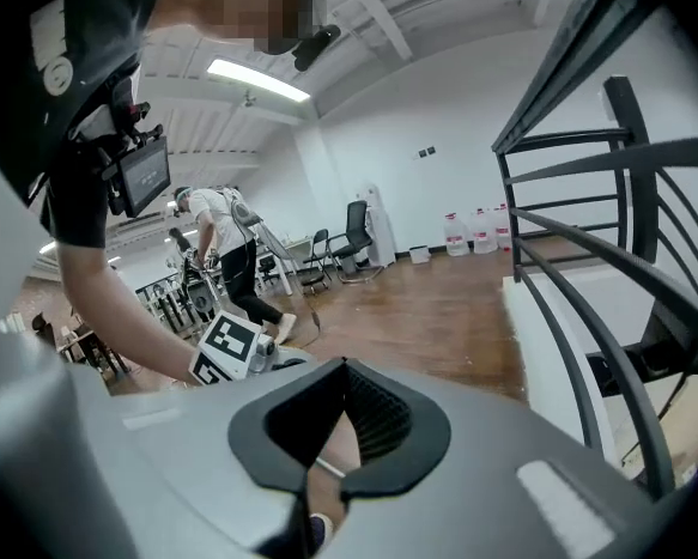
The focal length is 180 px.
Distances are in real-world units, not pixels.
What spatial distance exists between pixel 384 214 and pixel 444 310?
159.6 centimetres

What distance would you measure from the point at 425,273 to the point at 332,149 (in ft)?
7.06

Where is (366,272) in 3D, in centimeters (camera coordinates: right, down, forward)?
(23.9, -9.5, 239.0)

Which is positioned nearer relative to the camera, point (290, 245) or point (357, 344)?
point (357, 344)

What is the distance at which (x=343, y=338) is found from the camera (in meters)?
1.24

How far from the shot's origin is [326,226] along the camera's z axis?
8.997 feet

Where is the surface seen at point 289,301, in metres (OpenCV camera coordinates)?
(-0.787, 0.286, 2.311)

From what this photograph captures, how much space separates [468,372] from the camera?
66.8 centimetres

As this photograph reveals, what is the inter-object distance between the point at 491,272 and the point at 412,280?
73.2 cm

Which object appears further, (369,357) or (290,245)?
(290,245)

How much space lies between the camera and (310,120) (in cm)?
211.8

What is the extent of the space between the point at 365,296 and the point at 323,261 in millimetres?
1644

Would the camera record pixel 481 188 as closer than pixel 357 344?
No

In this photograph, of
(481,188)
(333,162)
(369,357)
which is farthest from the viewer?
(333,162)

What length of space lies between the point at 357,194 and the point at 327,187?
502 millimetres

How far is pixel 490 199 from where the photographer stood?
1642 mm

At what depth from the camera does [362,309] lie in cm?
153.9

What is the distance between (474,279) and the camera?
1349 mm

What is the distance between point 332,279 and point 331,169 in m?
1.60

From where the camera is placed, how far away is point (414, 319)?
117.6cm

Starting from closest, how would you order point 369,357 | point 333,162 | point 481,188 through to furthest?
point 369,357 < point 481,188 < point 333,162

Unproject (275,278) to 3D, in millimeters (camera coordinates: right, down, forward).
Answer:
(-1691, -23, 4026)

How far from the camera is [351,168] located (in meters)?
2.28
